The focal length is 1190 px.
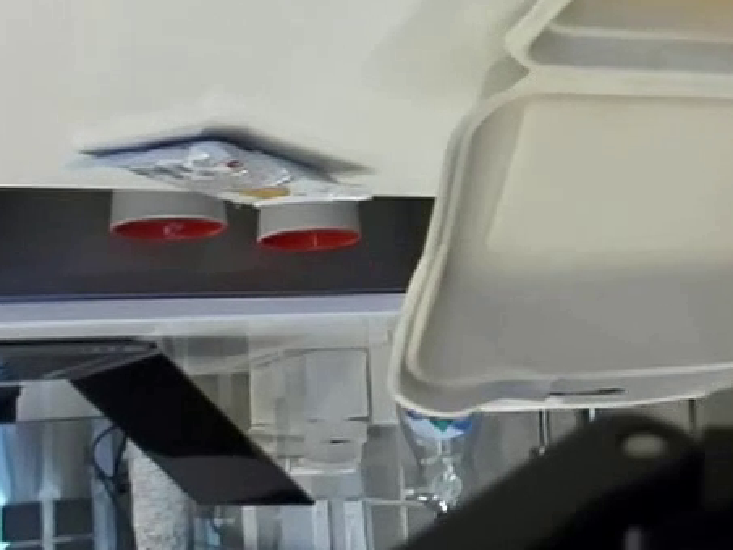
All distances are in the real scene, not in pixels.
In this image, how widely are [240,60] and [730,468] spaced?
1.002 feet

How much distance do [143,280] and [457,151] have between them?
0.817m

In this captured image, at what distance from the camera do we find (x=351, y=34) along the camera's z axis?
37.8 cm

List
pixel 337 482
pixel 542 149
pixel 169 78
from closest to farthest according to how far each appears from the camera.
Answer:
pixel 542 149 < pixel 169 78 < pixel 337 482

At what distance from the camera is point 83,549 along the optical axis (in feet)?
10.284

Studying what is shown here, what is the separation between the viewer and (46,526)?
3.119 metres

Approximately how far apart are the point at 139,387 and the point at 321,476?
0.978 ft

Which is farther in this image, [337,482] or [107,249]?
[337,482]

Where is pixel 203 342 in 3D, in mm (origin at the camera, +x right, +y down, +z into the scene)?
(-180, 77, 1447)

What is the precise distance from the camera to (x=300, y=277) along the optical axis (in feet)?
3.855

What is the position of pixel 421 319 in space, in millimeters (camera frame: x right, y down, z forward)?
(19, 15, 397)

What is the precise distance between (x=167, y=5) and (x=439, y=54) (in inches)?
3.54

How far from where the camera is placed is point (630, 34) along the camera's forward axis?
305mm

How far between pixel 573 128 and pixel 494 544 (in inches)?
11.70

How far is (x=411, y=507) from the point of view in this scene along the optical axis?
4.405 ft

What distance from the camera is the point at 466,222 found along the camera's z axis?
16.19 inches

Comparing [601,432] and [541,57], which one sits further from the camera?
[541,57]

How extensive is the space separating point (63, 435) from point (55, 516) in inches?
7.67

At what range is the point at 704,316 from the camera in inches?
17.86

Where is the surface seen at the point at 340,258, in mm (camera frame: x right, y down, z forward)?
(-22, -17, 1186)

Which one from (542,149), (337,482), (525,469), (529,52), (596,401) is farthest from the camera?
(337,482)

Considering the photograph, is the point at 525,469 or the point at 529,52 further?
the point at 529,52

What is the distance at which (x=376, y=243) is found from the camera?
3.873 feet
